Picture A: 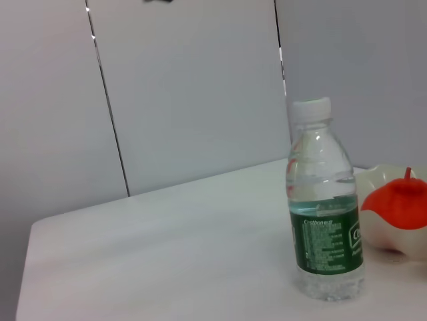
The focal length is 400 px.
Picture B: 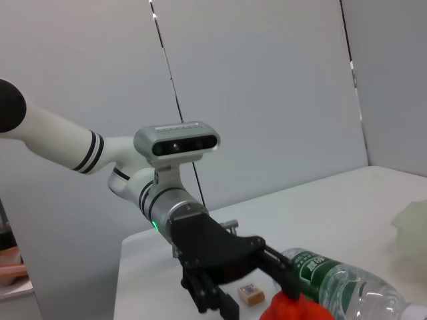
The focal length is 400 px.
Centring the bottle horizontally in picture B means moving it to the left.
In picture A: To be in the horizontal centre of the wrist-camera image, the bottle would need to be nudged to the left.
